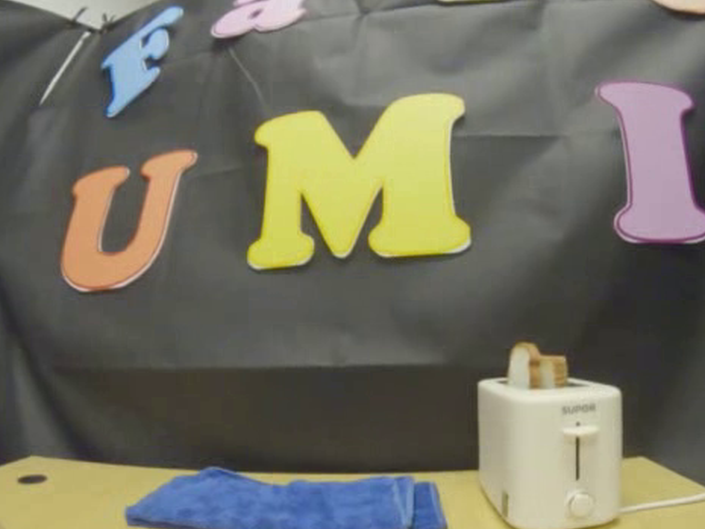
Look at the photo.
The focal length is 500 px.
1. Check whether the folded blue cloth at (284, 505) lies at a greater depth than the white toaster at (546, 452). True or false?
true
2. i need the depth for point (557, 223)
27.3in
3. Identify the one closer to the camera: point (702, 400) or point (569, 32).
point (702, 400)
